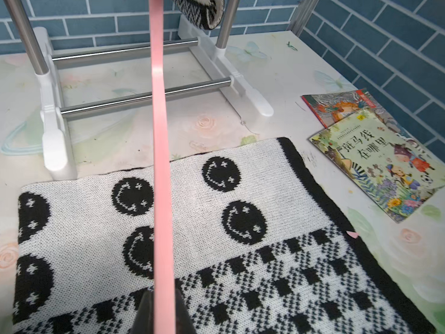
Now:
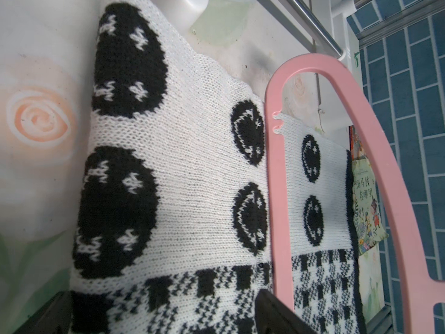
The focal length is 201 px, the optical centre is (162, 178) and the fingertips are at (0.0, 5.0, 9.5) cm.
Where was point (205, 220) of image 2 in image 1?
[99, 269]
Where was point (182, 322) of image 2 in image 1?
out of view
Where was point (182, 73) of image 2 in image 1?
[64, 198]
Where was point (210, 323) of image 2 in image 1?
out of view
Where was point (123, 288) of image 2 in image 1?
[31, 325]
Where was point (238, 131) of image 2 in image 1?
[120, 201]
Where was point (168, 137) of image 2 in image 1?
[56, 236]
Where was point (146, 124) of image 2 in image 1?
[37, 237]
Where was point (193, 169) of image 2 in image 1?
[82, 242]
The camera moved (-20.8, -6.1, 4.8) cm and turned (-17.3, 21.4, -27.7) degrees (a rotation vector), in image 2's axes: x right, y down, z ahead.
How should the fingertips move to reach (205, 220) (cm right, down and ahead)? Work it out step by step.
Match in image 1: (99, 269)
Lens distortion: small
Corrected for the turn = (99, 269) rotated by (17.3, -21.4, 27.7) degrees = (-18, 153)
Shift in x = -18 - 205 = -223 px
Pixels from centre = -18 - 162 = -180 px
Depth = (focal length * move right - pixels from centre * move ahead) / shift = (201 * (-20.8) - (-180) * 4.8) / (-223) = (-4180.8 - (-864)) / (-223) = -3316.8 / (-223) = 14.9 cm
Right of the camera ≈ 3.2 cm
Down from the camera ≈ 2.9 cm
Offset = (right, down, depth) - fingertips = (3.2, 2.9, 14.9) - (0.0, 5.0, 9.5) = (3.2, -2.1, 5.4) cm
Is that point where the fingertips would close? no
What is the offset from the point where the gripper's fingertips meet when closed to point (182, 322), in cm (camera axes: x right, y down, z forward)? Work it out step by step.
Match in image 1: out of view, so can't triangulate
Depth by eye ≈ 12.7 cm
Right of the camera ≈ 1.3 cm
Down from the camera ≈ 8.5 cm
Offset = (right, down, depth) - fingertips = (1.3, 8.5, 12.7) - (0.0, 5.0, 9.5) = (1.3, 3.5, 3.2) cm
Is that point where the fingertips would close? no
